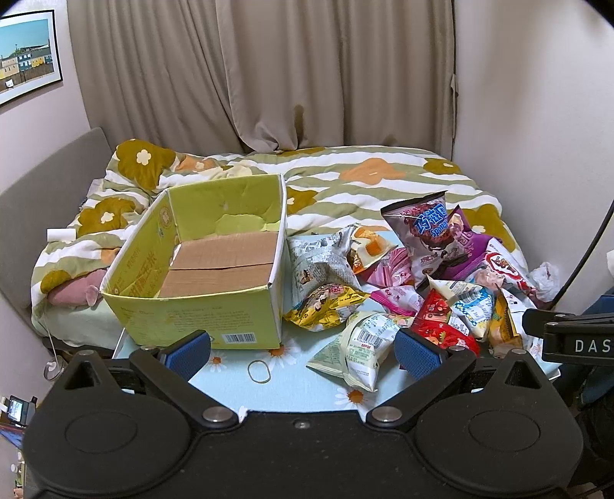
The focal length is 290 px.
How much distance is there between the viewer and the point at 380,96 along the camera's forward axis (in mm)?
1314

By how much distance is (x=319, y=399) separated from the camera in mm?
336

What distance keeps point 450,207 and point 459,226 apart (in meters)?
0.59

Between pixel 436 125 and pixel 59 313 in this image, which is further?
pixel 436 125

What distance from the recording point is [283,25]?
3.342 ft

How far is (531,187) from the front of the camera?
2.671 ft

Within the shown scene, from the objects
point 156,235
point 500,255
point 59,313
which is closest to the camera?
point 500,255

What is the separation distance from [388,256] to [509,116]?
1.03 m

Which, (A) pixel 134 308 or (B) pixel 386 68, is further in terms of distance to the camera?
(B) pixel 386 68

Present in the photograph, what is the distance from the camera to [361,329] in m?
0.33

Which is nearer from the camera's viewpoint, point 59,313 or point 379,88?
point 59,313

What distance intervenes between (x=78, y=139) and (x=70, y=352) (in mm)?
1105

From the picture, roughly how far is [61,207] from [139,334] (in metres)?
1.15

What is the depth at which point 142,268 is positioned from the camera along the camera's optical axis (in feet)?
1.41

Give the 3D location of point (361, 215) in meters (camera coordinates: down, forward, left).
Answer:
(-0.176, 0.957, -0.203)

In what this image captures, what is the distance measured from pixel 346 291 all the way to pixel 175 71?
60.14 inches

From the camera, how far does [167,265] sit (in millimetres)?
512

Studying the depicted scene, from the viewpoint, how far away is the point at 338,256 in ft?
1.44

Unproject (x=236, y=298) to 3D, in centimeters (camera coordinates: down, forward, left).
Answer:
(3.7, 31.6, 7.4)

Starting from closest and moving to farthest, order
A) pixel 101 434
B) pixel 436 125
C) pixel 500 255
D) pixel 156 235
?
pixel 101 434
pixel 500 255
pixel 156 235
pixel 436 125

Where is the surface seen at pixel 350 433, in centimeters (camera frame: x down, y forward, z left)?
(3.7, 5.4, -1.1)

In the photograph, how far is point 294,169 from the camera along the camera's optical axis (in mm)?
1236

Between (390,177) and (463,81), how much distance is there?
0.78 m
